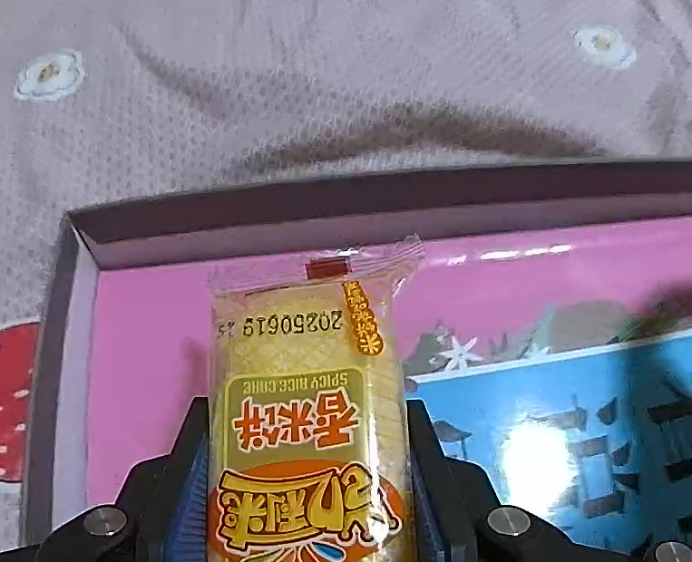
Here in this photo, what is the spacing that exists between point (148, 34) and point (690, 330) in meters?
0.263

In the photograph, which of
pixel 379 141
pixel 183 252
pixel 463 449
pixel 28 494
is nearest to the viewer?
pixel 28 494

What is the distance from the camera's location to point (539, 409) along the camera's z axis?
0.159 m

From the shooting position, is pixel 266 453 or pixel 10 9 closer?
pixel 266 453

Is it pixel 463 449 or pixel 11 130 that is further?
pixel 11 130

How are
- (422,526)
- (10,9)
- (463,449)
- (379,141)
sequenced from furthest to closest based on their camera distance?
(10,9), (379,141), (463,449), (422,526)

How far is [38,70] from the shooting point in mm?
224

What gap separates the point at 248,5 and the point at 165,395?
19.3 centimetres

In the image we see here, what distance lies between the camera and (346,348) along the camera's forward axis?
4.29 inches

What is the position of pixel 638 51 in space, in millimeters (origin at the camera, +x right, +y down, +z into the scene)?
(155, -118, 247)

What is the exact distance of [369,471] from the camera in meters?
0.095

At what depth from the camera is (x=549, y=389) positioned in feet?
0.531

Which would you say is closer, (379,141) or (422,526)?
(422,526)

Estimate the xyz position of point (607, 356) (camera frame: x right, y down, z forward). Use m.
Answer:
(0.085, 0.025, 0.168)

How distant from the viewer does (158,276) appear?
0.174 meters

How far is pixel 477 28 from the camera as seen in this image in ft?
0.802

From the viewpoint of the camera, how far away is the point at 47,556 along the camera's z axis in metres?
0.067

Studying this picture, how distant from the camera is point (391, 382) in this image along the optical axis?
0.108m

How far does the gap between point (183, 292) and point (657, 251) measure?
17.0cm

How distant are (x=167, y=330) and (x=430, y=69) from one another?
151 mm

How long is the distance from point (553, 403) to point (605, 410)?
0.018 meters

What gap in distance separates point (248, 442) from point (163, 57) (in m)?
0.192

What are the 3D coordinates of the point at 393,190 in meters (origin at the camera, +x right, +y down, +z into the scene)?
(0.015, -0.028, 0.174)
